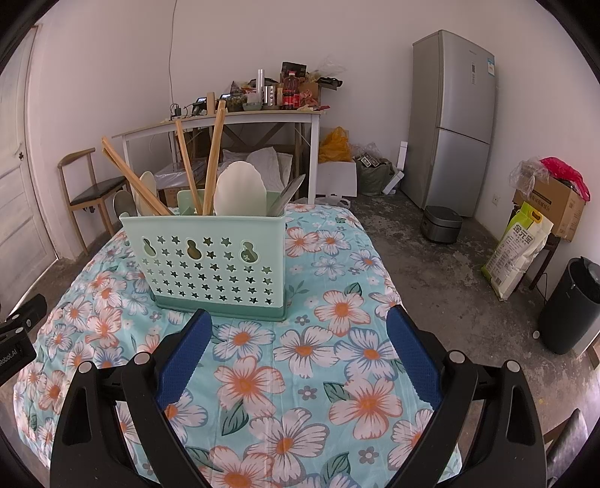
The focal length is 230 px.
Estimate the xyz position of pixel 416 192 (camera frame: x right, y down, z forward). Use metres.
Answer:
(1.049, -0.495, 1.796)

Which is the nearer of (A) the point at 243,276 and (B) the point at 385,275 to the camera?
(A) the point at 243,276

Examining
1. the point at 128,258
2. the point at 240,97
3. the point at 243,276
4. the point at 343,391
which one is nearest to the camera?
the point at 343,391

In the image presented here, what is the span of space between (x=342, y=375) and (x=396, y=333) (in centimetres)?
13.7

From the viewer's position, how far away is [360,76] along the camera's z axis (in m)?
1.639

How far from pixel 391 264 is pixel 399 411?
110.6cm

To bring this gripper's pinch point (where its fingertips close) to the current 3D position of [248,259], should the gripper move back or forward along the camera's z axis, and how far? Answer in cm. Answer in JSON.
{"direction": "forward", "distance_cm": 8.8}

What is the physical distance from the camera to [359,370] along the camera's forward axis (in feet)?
0.674

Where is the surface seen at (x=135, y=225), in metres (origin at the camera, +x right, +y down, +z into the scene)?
(-0.166, -0.023, 0.195)

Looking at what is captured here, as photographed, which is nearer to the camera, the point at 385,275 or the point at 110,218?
the point at 385,275

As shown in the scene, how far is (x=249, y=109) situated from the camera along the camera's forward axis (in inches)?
43.43

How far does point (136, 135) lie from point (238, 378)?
133.6cm

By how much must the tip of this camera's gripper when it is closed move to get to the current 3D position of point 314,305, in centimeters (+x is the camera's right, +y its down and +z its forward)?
(2.0, 3.5, 15.3)

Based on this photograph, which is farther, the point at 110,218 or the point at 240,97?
the point at 110,218

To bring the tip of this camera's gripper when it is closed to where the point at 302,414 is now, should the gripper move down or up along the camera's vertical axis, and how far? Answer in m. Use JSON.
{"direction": "down", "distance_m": 0.112}

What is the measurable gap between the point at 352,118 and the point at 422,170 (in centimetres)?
80.1

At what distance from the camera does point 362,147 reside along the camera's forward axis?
184.6 cm

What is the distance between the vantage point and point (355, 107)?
1810 millimetres

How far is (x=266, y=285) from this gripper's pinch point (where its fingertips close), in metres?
0.116

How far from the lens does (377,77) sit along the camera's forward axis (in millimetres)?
1619

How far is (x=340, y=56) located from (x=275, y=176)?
54.09 inches

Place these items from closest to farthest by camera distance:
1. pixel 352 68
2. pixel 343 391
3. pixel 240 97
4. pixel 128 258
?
pixel 343 391
pixel 128 258
pixel 240 97
pixel 352 68

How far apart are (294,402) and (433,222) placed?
4.763 feet

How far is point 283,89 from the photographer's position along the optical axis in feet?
3.899

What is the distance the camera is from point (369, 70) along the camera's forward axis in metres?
1.592

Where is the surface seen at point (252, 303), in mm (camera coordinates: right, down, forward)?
(-52, 64, 259)

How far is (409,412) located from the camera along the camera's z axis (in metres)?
0.160
